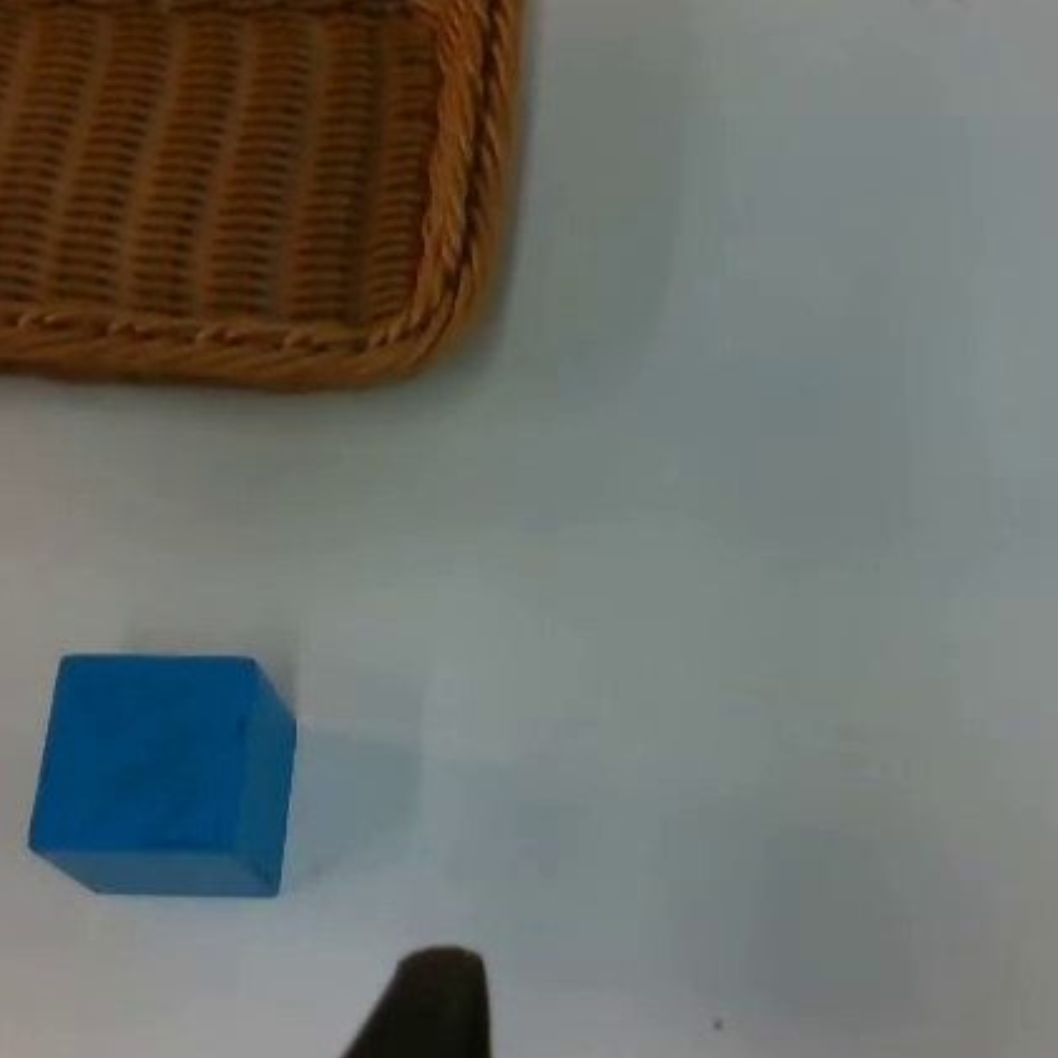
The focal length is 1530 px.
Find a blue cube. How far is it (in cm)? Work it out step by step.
Pixel: (169, 750)
Edge pixels: (44, 761), (287, 787)
Apparent size = √((287 − 44)² + (787 − 761)²) = 244 px
Actual size ≈ 6.1 cm
Depth = focal length × actual size / apparent size = 1530 × 6.1 / 244 = 38.2 cm
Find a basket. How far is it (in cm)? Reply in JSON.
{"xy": [232, 189], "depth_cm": 47.7}
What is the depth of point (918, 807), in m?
0.40
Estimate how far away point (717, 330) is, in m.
0.46
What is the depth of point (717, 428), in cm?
44.9
